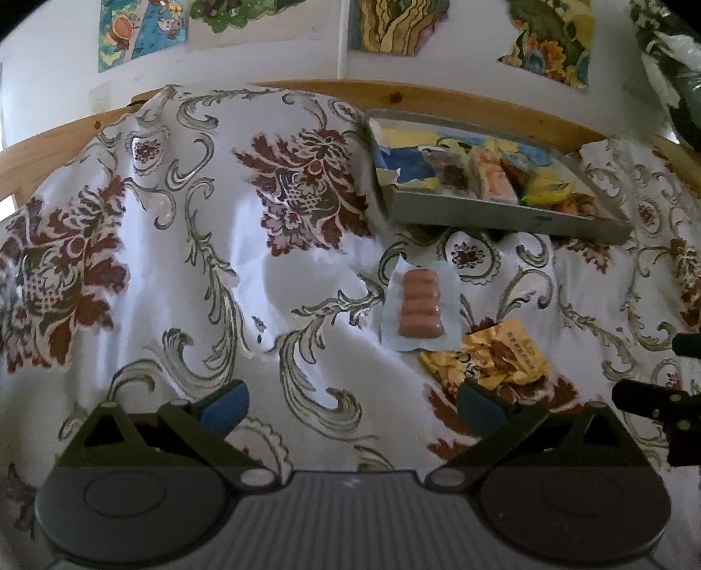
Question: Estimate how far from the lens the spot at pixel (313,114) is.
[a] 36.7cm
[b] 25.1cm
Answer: [a] 36.7cm

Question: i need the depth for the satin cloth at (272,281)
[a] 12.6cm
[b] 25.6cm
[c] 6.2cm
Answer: [b] 25.6cm

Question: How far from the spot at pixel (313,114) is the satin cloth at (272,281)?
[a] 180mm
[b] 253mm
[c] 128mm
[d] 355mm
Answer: [b] 253mm

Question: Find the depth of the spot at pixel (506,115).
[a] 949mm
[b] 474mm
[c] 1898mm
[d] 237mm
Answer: [b] 474mm

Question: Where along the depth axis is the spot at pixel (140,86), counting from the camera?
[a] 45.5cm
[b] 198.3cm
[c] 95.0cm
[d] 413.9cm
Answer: [a] 45.5cm

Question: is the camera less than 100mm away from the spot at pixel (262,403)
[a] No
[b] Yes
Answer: [a] No

